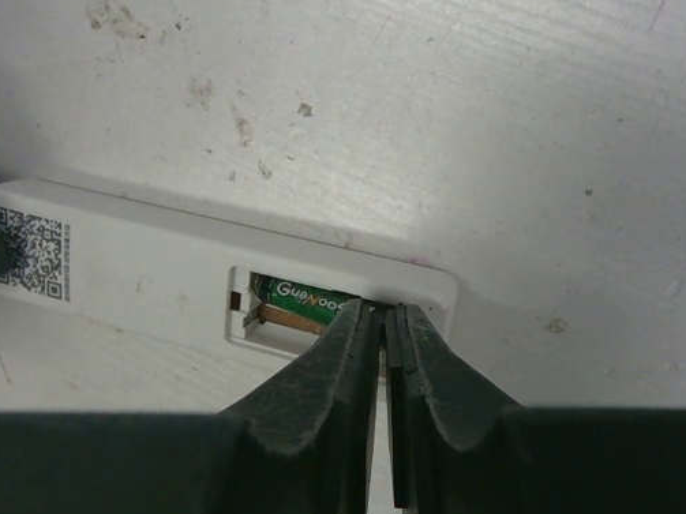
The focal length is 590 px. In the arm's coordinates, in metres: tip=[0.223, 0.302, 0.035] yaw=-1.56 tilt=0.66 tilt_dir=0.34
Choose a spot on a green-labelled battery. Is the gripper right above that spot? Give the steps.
Green-labelled battery: pixel (307, 295)
Spot straight below the gripper: (395, 290)
Offset right in the picture ~ -0.024 m
Offset up in the picture ~ -0.002 m
Picture right, in the arm's axes = (cos(yaw), sin(yaw)) = (cos(-1.56), sin(-1.56)) = (0.011, -1.000)
Picture up, in the arm's axes = (-sin(yaw), cos(yaw)) = (1.000, 0.011)
Move = offset right * picture right + offset up * picture up = -0.024 * (0.011, -1.000) + (-0.002) * (1.000, 0.011) = (-0.002, 0.024) m
New position = tip + move = (0.223, 0.302) + (-0.002, 0.024) = (0.221, 0.326) m
Distance to move = sqrt((-0.002)**2 + 0.024**2) = 0.024 m
Lined up (within 0.02 m)? 0.024 >= 0.02, so no
